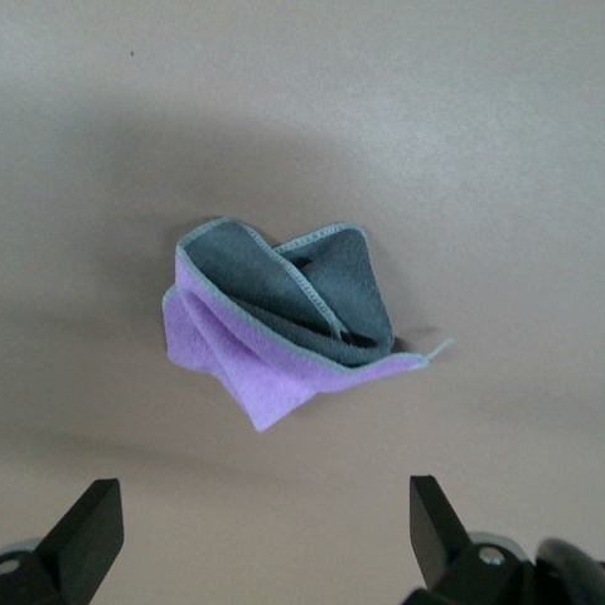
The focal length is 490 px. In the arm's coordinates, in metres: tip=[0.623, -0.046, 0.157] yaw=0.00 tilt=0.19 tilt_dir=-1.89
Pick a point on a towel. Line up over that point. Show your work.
Towel: pixel (289, 324)
Where the gripper would land: (287, 367)
Offset right in the image ≈ 0.000 m
Offset up in the image ≈ 0.019 m
Image right, in the arm's axes = (cos(yaw), sin(yaw)) = (cos(0.00), sin(0.00)) = (1.000, 0.000)
Image up, in the arm's axes = (-sin(yaw), cos(yaw)) = (0.000, 1.000)
Move = offset right × image right + offset up × image up = 0.000 × (1.000, 0.000) + 0.019 × (0.000, 1.000) = (0.000, 0.019) m
Goal = tip + move = (0.623, -0.046) + (0.000, 0.019) = (0.623, -0.027) m
Length of the move = √(0.000² + 0.019²) = 0.019 m
Already lined up (within 0.02 m)? 0.019 < 0.02, so yes
